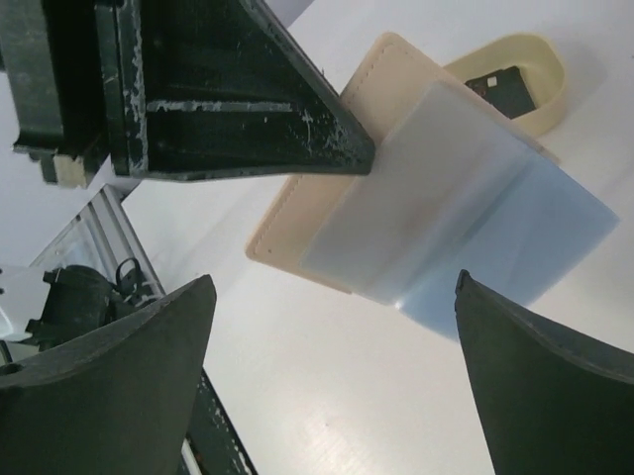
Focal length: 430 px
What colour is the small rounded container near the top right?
Pale yellow or cream
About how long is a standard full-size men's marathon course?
A standard marathon course is about 42.2 kilometres long.
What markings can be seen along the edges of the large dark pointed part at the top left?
Its edges have light, whitish worn or scuffed marks.
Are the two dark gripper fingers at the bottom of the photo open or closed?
They are open, with a wide gap between them.
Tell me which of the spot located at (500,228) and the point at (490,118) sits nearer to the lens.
The point at (490,118) is closer.
